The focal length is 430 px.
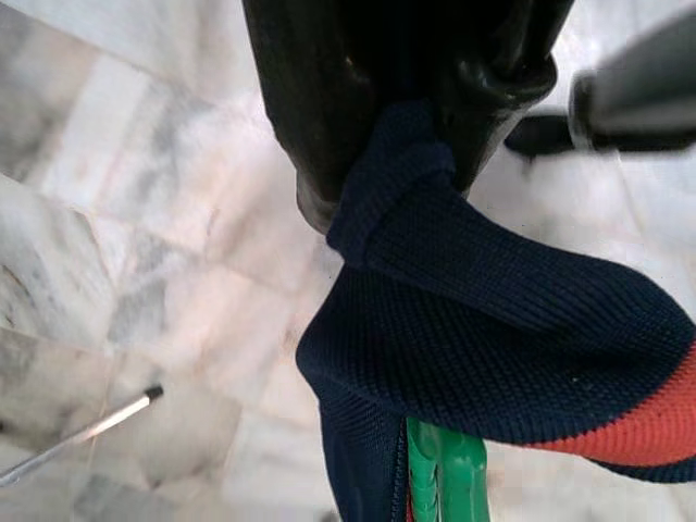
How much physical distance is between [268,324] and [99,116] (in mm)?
486

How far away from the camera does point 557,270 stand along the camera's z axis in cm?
5.6

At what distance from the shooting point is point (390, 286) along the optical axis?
6.5 cm

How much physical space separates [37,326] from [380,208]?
1.069 metres

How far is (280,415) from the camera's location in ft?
2.851

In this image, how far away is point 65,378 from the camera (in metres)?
0.915

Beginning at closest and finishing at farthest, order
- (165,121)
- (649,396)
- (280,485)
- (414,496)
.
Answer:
(649,396) < (414,496) < (165,121) < (280,485)

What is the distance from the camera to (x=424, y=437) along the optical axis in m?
0.076

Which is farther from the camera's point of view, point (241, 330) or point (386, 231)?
point (241, 330)

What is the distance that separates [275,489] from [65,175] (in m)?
0.755

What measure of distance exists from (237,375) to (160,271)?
0.826 feet

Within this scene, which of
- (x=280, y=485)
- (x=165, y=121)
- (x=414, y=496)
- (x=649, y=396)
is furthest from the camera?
(x=280, y=485)

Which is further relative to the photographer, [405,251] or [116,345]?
[116,345]

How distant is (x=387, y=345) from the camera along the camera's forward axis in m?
0.062

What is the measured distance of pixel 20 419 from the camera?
957mm

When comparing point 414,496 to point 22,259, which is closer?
point 414,496

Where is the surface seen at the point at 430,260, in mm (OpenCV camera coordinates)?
(11, -1, 60)

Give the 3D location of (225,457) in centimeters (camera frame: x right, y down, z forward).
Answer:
(-25.7, 39.7, 90.6)

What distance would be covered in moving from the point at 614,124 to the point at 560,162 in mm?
358

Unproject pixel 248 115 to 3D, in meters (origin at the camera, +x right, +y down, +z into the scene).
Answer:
(-0.171, -0.261, 0.740)

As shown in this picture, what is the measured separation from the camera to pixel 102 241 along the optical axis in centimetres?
83.1

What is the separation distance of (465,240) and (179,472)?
3.433 ft

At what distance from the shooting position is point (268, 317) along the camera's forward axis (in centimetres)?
81.9
